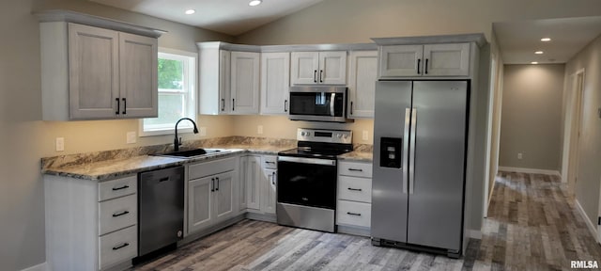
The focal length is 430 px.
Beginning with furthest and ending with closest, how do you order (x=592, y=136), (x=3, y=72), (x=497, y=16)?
(x=592, y=136) → (x=497, y=16) → (x=3, y=72)

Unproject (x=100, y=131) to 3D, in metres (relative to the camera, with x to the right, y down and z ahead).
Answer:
(-1.84, -0.04, 4.00)

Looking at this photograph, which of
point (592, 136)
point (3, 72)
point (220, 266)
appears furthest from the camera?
point (592, 136)

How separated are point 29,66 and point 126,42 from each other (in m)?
0.76

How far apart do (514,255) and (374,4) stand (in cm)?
307

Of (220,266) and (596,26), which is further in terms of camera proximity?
(596,26)

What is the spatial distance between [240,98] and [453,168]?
8.53 ft

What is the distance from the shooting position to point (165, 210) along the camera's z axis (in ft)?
12.9

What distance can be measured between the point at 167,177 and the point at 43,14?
1.63m

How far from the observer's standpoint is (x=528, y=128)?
925 cm

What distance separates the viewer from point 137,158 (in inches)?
165

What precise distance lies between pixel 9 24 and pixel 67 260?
1853 millimetres

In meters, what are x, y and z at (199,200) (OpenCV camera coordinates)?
(-1.02, 0.66, 4.39)

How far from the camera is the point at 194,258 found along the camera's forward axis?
395 cm

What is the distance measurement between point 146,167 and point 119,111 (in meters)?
0.54

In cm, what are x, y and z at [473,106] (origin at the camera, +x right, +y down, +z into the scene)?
(169, -28, 425)

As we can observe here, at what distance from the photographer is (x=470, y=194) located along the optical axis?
14.5ft

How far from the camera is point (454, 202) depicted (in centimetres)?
404

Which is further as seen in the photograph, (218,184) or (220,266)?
(218,184)

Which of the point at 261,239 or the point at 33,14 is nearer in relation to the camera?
the point at 33,14

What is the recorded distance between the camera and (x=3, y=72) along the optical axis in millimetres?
3186

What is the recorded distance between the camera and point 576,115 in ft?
24.2

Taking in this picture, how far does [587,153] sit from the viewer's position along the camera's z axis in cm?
548
